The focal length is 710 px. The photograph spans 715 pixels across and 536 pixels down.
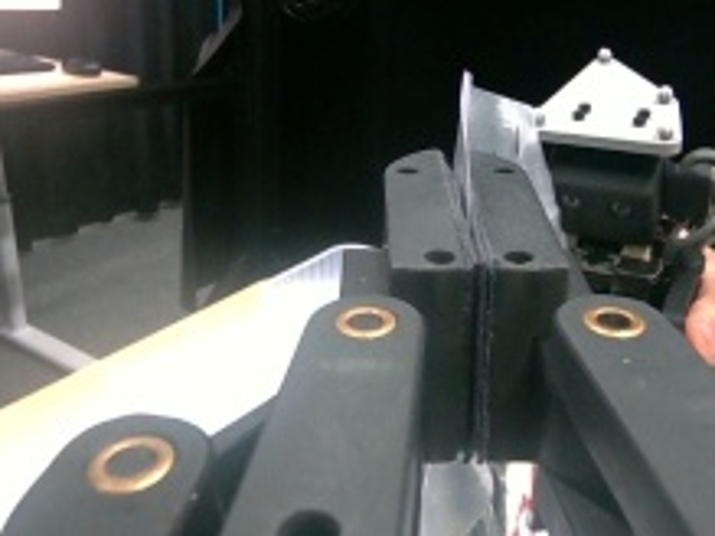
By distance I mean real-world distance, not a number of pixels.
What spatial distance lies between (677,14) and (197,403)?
0.87 meters

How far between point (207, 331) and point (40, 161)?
188.2 centimetres

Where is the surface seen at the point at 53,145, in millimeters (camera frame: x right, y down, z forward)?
(-973, -397, 2330)

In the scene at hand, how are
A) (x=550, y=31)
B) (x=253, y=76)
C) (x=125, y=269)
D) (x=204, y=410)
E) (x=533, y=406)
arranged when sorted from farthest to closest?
1. (x=125, y=269)
2. (x=253, y=76)
3. (x=550, y=31)
4. (x=204, y=410)
5. (x=533, y=406)

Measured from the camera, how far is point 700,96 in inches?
39.66

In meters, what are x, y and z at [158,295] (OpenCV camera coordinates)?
(-0.579, 0.079, 2.129)

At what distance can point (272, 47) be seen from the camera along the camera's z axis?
137.0 cm

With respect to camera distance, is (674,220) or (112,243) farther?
(112,243)

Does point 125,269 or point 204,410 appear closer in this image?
point 204,410

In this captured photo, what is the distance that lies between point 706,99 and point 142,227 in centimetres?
209.7

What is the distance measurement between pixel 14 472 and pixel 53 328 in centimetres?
153.4

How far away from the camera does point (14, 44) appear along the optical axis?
2082 millimetres

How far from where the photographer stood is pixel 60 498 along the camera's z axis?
5.7cm

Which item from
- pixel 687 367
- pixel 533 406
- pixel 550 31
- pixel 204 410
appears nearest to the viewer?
pixel 687 367

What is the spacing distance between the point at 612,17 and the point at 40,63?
1.12 m

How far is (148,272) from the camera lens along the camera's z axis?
7.450ft

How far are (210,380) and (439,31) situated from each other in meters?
0.81

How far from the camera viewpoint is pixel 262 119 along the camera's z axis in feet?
4.62

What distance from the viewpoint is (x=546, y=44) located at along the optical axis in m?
1.10

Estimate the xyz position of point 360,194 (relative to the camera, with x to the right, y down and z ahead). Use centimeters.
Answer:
(0.9, -14.3, 137.4)

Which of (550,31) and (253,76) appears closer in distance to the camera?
(550,31)

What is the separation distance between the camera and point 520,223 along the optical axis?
0.10m

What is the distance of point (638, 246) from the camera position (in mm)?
264
